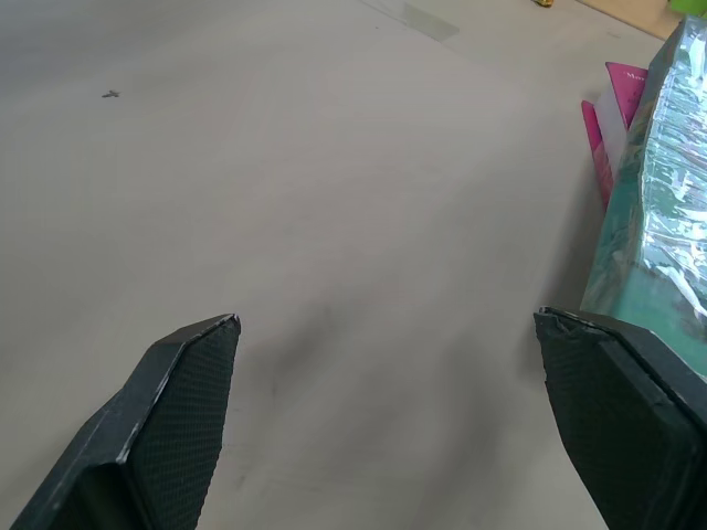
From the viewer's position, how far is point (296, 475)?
118 millimetres

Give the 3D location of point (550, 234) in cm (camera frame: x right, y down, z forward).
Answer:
(8.9, -1.3, 19.2)

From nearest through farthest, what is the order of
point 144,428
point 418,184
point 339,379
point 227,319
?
point 144,428, point 227,319, point 339,379, point 418,184

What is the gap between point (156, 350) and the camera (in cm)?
7.5

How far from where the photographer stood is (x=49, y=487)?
55mm

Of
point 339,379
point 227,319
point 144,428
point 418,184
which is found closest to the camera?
point 144,428

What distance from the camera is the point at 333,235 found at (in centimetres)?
17.4

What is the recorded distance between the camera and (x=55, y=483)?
0.182 ft

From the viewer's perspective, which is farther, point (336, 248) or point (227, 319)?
point (336, 248)

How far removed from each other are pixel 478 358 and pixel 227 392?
90 millimetres

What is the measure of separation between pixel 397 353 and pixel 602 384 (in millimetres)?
81

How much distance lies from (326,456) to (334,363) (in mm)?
29

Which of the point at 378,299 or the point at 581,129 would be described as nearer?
the point at 378,299

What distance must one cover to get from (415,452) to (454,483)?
0.013m

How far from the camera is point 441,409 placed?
138 mm

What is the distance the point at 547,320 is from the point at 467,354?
0.191 ft

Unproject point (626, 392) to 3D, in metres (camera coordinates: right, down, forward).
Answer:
(0.042, 0.020, 0.066)

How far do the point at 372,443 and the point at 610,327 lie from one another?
77 mm

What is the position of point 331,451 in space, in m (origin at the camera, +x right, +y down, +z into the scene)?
(-0.005, 0.053, 0.124)

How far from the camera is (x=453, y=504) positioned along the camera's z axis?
0.121 meters

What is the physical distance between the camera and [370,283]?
164 mm

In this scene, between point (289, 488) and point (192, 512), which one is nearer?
point (192, 512)

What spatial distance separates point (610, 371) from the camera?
0.070 metres
